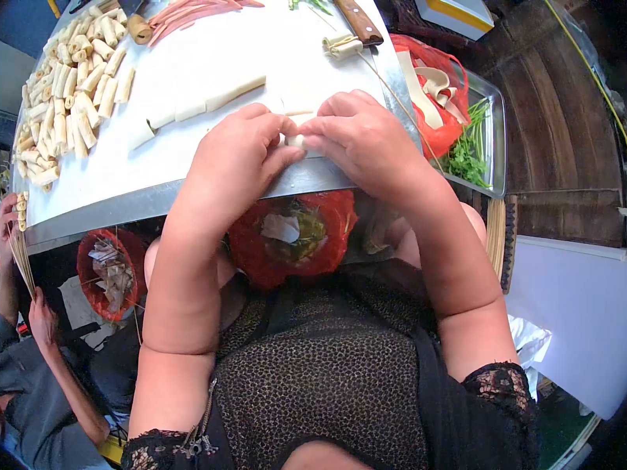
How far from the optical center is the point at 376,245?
2.299 ft

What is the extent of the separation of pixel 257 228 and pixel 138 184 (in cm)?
31.1

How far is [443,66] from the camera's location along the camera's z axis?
0.440 meters

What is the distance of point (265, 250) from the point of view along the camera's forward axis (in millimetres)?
543

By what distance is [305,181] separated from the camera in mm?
259

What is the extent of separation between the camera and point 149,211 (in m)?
0.245

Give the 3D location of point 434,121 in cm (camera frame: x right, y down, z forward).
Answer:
(26.8, -24.3, 43.5)

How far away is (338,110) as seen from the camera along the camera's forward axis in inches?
8.02

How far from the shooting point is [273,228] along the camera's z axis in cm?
53.8

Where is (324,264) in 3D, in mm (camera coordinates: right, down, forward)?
(24, 65, 538)

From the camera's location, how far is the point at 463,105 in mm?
441

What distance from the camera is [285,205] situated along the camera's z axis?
556 mm

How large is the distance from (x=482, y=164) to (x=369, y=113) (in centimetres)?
50.9

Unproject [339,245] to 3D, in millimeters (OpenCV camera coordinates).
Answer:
(57, 23, 527)
